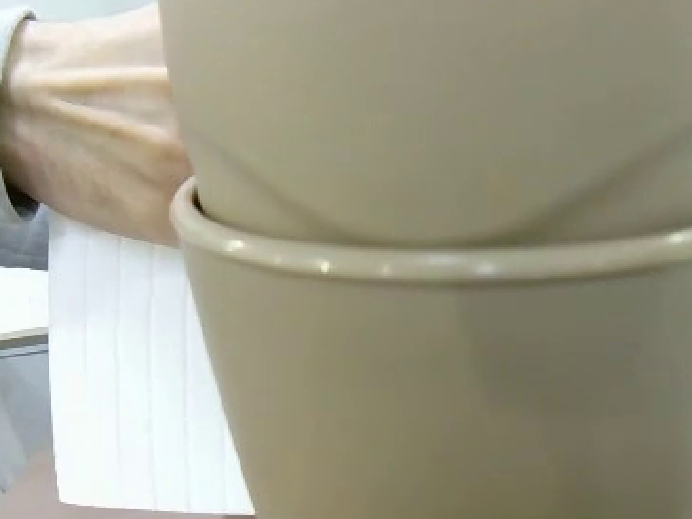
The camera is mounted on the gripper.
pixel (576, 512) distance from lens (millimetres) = 67
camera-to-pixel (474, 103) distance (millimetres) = 54
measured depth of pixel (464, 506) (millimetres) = 68
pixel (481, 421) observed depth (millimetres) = 63
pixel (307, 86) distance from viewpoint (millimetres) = 58
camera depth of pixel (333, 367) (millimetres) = 65
